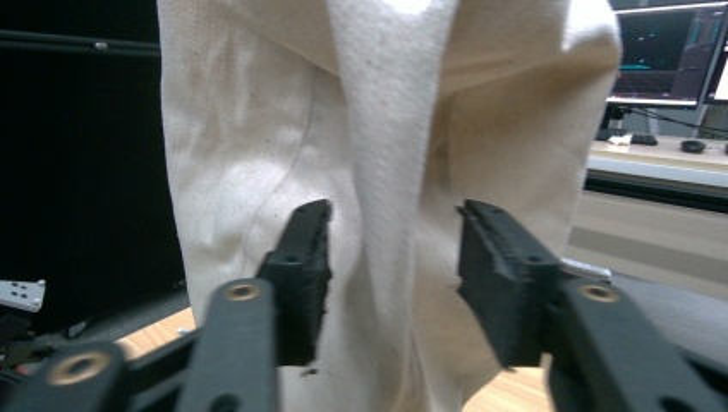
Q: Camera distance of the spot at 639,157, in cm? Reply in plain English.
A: About 117.2 cm from the camera.
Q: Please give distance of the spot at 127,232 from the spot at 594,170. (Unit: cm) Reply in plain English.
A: approx 153.9 cm
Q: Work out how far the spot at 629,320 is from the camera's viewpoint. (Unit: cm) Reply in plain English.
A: It's about 6.1 cm away.
